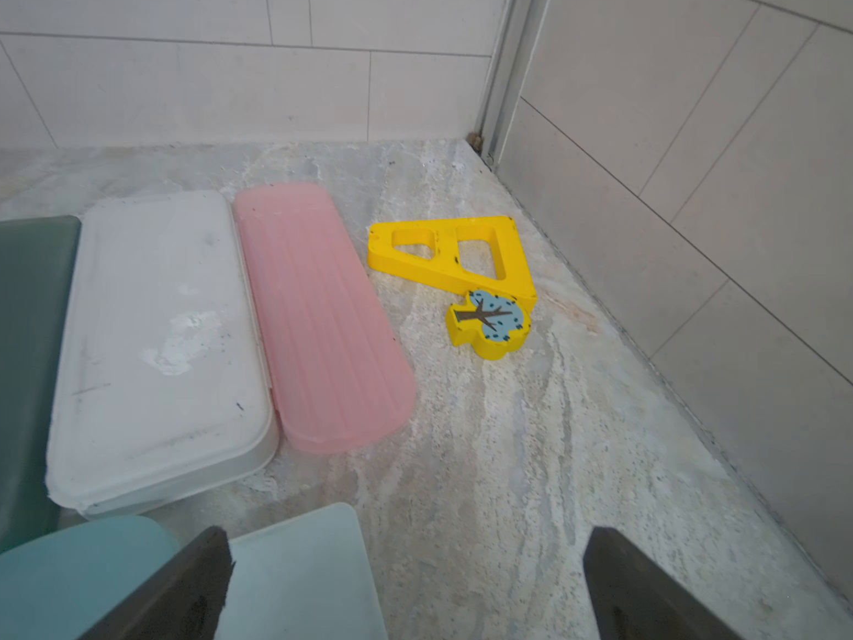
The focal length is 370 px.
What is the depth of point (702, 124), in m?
0.256
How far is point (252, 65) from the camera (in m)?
0.359
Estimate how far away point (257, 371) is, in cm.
19.0
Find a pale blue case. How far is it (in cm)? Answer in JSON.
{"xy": [299, 571], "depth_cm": 15.0}
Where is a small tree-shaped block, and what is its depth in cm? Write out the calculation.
Pixel: (489, 323)
Edge pixels: (449, 307), (524, 339)
Span in the image = √((524 − 449)² + (339 − 307)²) = 82 px
True span ≈ 5.3 cm
Depth = focal length × true span / span in the image = 370 × 5.3 / 82 = 23.9 cm
